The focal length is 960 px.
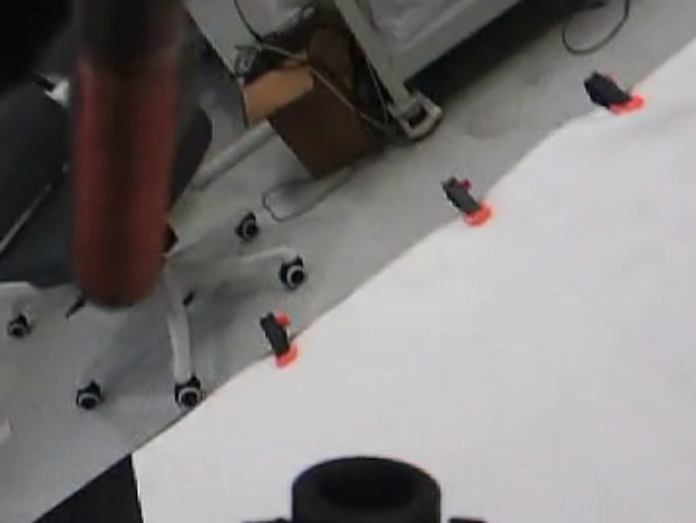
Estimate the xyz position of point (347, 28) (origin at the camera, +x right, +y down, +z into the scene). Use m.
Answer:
(-0.002, -0.605, 2.543)

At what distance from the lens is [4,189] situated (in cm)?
237.2

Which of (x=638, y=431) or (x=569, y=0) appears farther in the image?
(x=569, y=0)

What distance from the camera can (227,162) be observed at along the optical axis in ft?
10.17

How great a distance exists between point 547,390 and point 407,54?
2.11 metres

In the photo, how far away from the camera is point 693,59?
0.68 metres

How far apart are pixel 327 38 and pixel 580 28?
65.9 cm

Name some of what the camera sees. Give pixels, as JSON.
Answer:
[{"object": "bolt", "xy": [126, 124]}]

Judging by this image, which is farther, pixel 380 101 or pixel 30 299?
pixel 30 299

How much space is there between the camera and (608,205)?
609 mm

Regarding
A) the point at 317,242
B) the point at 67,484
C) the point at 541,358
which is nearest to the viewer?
the point at 541,358

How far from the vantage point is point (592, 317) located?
541 millimetres

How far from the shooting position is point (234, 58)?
9.478 feet

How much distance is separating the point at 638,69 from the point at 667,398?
191.0cm

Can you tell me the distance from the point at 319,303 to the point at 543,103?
0.74 meters

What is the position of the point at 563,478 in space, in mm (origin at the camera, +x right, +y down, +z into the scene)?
(105, 106, 470)

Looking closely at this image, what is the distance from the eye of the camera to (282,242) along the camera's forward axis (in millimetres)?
2559

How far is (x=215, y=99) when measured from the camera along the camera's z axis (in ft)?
11.08
